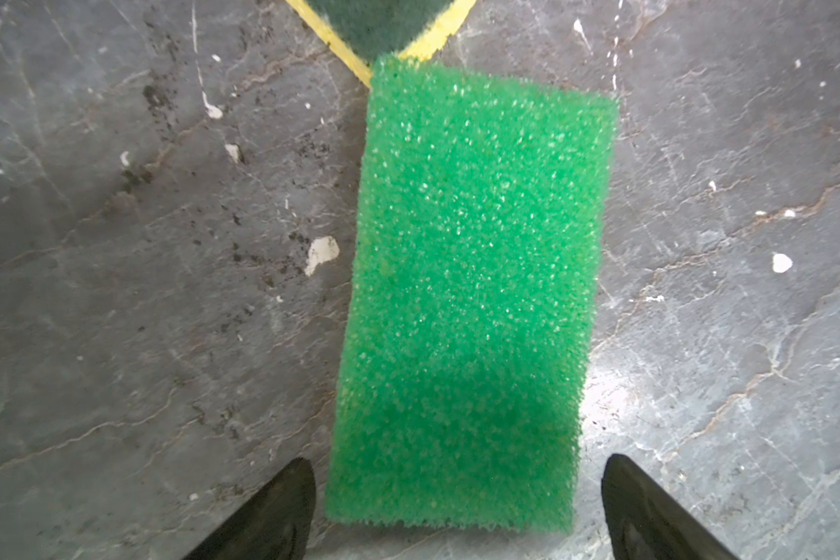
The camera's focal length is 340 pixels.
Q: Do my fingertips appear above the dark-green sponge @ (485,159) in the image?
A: No
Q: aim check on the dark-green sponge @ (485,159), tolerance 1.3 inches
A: No
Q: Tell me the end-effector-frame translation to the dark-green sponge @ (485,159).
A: 0.3 inches to the right, 3.0 inches up and 1.4 inches forward
